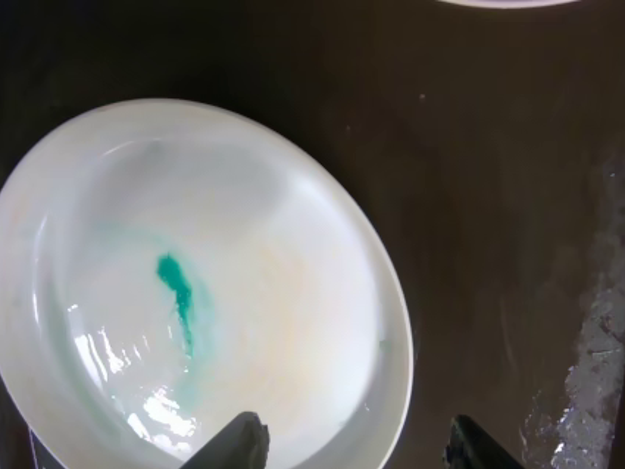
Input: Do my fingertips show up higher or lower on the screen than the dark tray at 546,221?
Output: lower
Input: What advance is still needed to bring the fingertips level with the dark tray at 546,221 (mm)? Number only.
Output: 93
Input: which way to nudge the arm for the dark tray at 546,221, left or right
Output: right
